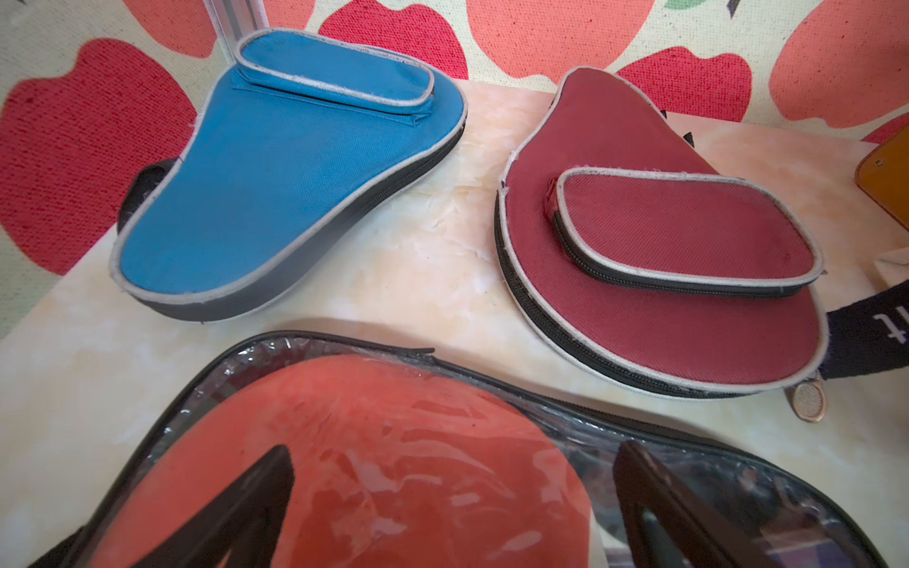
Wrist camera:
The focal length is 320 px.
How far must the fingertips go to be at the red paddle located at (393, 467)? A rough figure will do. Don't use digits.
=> Three centimetres
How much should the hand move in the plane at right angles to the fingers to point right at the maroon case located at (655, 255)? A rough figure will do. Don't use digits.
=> Eleven centimetres to the right, then two centimetres up
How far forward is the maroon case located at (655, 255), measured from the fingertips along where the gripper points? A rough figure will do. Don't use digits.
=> Nine centimetres
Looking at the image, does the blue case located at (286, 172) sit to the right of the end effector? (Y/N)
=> N
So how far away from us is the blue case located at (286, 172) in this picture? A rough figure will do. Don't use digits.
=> Nineteen centimetres
